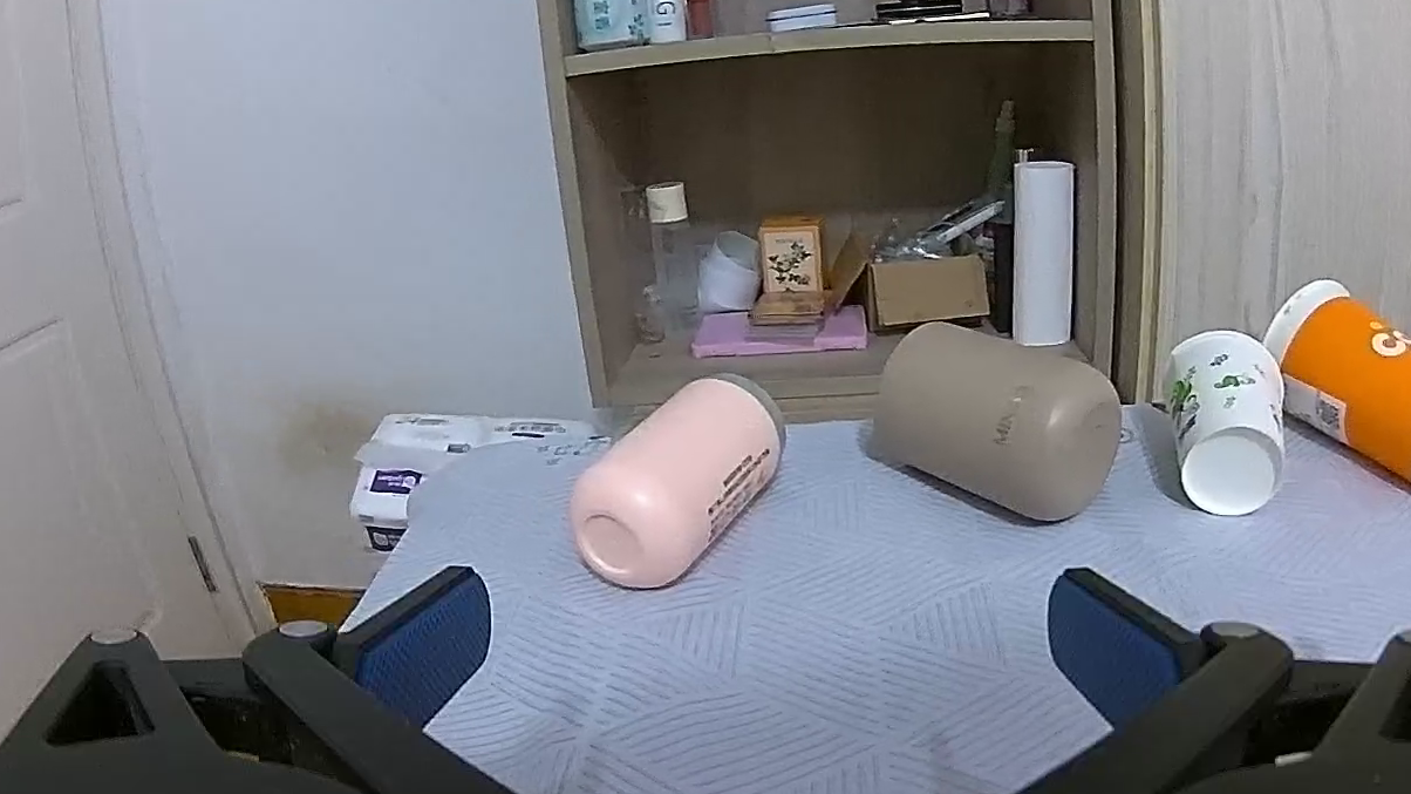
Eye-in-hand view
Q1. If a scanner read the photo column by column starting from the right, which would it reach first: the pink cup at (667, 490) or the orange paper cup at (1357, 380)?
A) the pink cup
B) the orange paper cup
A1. B)

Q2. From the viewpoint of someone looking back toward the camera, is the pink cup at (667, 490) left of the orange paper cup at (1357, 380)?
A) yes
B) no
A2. B)

